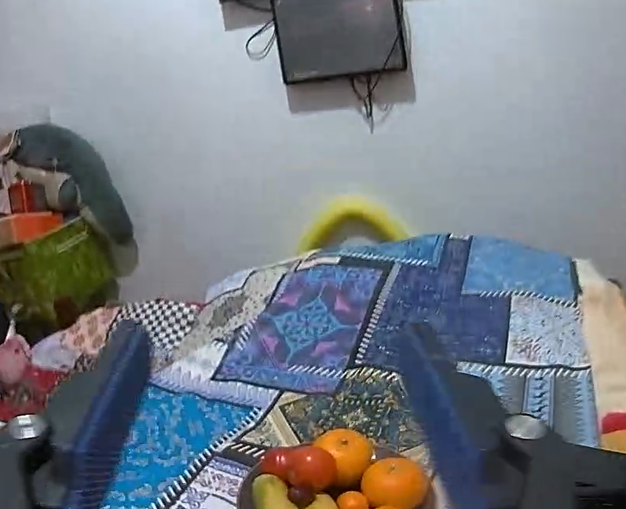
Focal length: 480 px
**Question:** Which is the far one, pixel (611, 19) or pixel (117, 148)?
A) pixel (611, 19)
B) pixel (117, 148)
**Answer:** B) pixel (117, 148)

**Question:** please estimate depth for pixel (609, 22)
A) 1.2 meters
B) 2.3 meters
C) 4.5 meters
**Answer:** A) 1.2 meters

**Question:** At what distance from the camera does pixel (19, 381) appear?
A) 0.6 meters
B) 1.0 meters
**Answer:** B) 1.0 meters

**Question:** Where along the depth axis is pixel (356, 365), counting from the camera?
A) 1.4 meters
B) 0.7 meters
**Answer:** B) 0.7 meters

